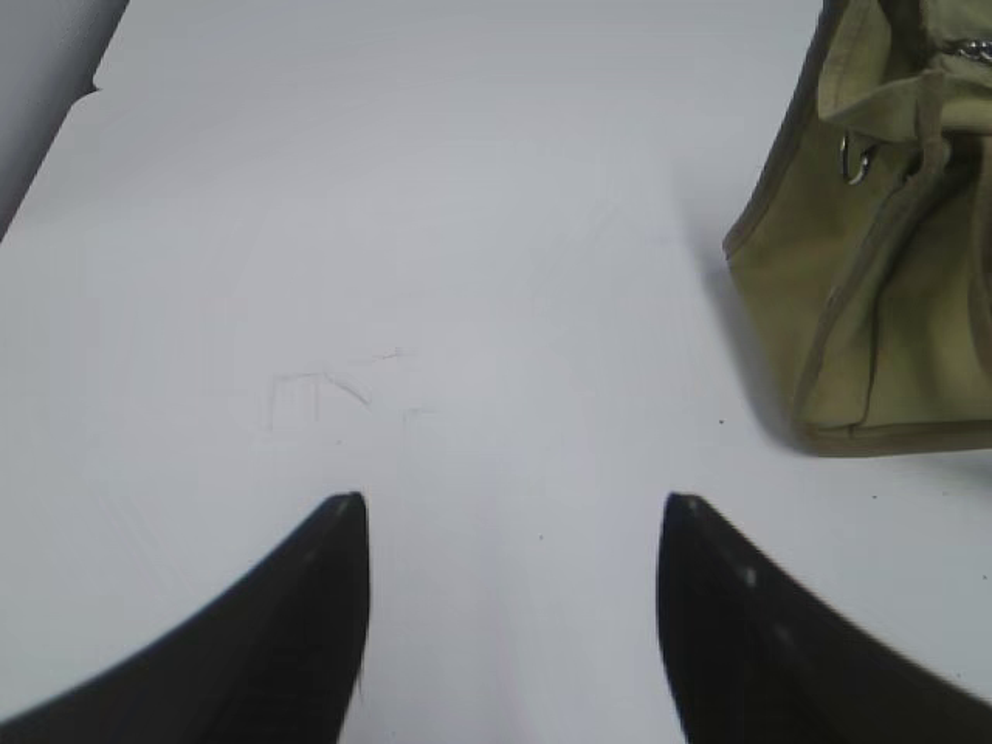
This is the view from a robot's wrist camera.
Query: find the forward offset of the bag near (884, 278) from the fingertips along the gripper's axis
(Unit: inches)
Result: Roughly 9.7 inches.
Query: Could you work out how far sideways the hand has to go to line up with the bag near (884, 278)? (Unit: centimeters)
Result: Right by 17.5 centimeters.
